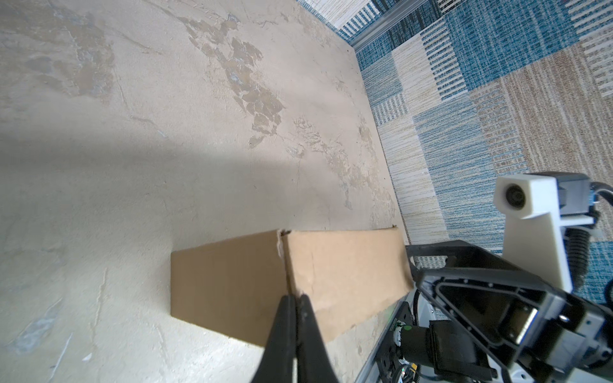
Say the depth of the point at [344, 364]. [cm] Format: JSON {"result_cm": 33.2}
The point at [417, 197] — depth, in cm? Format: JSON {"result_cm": 68.9}
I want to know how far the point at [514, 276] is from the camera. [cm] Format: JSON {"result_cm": 16.0}
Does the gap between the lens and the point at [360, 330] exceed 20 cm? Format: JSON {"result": true}
